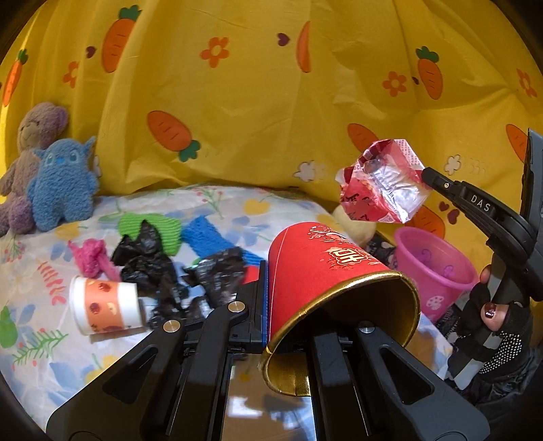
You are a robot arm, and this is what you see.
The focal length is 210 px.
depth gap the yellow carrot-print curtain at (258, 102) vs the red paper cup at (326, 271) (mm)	315
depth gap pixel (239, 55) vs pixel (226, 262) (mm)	122
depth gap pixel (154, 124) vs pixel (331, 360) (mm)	356
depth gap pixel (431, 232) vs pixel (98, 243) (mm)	293
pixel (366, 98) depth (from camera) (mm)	493
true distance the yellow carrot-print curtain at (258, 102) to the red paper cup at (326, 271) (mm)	412
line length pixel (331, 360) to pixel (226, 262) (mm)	181
